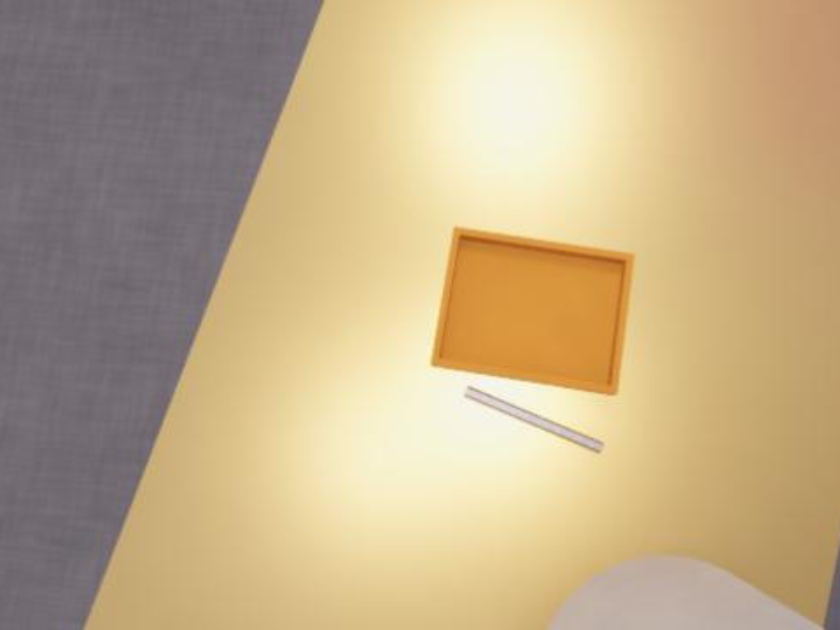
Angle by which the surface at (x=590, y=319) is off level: 0°
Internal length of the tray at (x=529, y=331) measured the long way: 7.5 centimetres
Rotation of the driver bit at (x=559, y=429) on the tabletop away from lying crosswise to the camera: 24°
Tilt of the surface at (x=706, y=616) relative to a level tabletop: 89°
